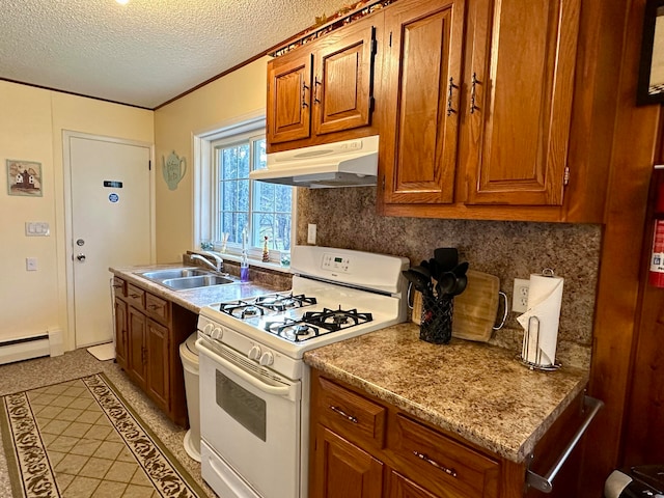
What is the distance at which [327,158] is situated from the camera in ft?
5.27

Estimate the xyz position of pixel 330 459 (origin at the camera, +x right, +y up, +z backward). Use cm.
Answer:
(-1, -72, -128)

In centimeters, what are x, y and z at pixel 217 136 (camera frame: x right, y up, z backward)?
(-97, 95, -316)

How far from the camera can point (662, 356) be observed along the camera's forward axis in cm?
117

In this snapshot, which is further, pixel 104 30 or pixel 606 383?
pixel 104 30

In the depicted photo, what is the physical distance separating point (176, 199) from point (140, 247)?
78cm

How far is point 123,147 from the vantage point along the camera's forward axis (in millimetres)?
3760

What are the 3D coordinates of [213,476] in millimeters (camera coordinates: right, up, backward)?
(-571, -1095, -1797)

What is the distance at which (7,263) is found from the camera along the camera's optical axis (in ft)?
10.6

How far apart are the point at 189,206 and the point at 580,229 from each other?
3.06 metres

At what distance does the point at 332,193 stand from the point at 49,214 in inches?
113

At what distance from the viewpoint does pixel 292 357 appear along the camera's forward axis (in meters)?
1.29

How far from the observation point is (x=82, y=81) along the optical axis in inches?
122

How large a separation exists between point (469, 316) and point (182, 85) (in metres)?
2.98

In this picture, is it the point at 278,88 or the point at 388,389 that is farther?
the point at 278,88

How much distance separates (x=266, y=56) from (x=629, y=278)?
2.33 m

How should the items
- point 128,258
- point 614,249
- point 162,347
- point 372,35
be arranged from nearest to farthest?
point 614,249
point 372,35
point 162,347
point 128,258

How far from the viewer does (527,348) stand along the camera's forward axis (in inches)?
49.7

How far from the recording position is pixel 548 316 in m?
1.21

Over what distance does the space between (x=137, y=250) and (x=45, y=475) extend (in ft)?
7.85

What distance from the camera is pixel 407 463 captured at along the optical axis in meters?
1.06

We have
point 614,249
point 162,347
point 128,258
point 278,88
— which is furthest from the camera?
point 128,258

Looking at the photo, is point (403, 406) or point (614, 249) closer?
point (403, 406)
